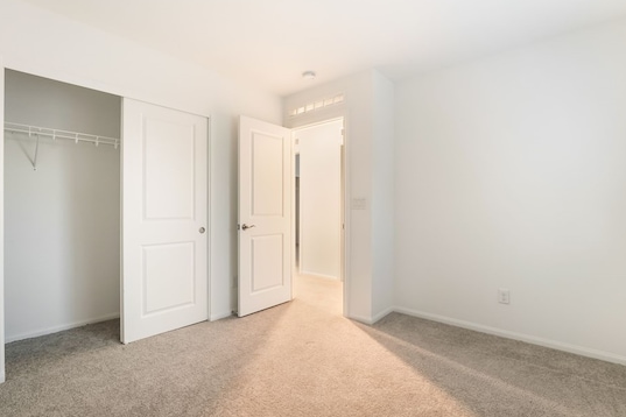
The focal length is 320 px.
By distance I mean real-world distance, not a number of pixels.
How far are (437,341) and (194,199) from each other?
98.7 inches

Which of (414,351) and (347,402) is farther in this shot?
(414,351)

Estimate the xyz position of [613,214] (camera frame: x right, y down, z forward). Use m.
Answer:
(2.17, 0.04, 2.45)

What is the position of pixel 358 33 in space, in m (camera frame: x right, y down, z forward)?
(0.35, -1.37, 2.48)

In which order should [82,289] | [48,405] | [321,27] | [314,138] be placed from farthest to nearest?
[314,138], [82,289], [321,27], [48,405]

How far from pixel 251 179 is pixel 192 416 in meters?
2.14

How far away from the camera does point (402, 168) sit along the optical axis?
11.4 ft

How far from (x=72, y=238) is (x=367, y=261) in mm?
2843

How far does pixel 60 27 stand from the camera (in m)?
2.12

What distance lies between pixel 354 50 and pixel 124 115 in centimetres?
201

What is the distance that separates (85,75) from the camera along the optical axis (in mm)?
2244

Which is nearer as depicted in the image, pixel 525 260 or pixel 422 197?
pixel 525 260

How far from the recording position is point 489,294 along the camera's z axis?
2971 millimetres

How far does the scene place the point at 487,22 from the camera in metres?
2.41

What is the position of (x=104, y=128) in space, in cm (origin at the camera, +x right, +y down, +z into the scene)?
(-212, -81, 305)

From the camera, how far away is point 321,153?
5.14 metres

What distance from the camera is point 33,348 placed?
236cm

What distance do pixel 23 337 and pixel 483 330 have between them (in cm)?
402

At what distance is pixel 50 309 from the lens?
2705 millimetres

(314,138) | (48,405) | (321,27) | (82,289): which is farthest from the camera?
(314,138)

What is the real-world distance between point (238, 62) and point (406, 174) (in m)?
2.04

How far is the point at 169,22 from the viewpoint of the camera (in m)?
2.26

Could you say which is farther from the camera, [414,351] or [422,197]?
[422,197]
